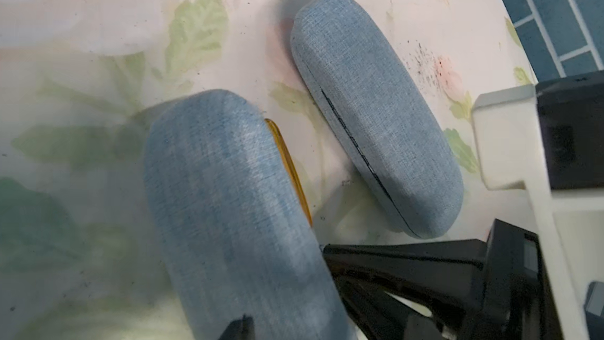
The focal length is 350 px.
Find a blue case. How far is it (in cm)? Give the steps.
Location: (359, 83)
Opposite edges: (309, 3), (449, 228)
Size in pixels = √((449 − 309)² + (228 − 3)²) = 265 px
Real size ≈ 15.4 cm
Depth = focal length × real size / size in pixels = 350 × 15.4 / 265 = 20.3 cm
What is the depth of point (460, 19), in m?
0.362
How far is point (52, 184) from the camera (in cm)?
14.2
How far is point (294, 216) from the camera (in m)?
0.115
